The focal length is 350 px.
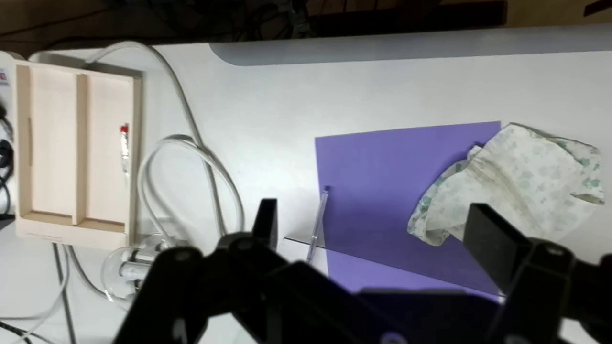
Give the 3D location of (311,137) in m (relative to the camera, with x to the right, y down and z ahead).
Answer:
(0.005, -0.054, 0.523)

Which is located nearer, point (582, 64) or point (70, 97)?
point (582, 64)

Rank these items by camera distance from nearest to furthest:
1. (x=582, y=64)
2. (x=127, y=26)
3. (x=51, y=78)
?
(x=582, y=64)
(x=51, y=78)
(x=127, y=26)

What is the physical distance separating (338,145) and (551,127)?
0.29 meters

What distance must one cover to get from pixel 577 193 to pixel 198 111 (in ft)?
1.82

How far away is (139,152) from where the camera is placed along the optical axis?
57.0 centimetres

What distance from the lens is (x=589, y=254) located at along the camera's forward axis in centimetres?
51.0

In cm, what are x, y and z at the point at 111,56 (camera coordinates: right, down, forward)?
(-30.4, -18.2, 54.3)

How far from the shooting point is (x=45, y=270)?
0.65 metres

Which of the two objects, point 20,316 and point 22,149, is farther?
point 20,316

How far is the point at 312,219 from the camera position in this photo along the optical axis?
1.811 feet

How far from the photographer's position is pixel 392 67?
48.6 cm

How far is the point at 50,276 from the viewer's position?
0.65 metres

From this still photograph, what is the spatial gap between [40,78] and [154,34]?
2.717ft

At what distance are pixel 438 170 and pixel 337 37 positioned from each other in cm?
23.8

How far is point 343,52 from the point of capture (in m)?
0.49

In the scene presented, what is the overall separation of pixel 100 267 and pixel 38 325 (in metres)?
0.20

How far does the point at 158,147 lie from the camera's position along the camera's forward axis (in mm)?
558

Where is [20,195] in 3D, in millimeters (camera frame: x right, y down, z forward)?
(-473, 35, 579)

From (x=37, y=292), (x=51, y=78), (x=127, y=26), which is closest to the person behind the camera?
(x=51, y=78)

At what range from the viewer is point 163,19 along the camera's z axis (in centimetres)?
127.2

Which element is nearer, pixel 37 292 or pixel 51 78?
pixel 51 78

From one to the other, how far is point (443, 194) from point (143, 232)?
487mm
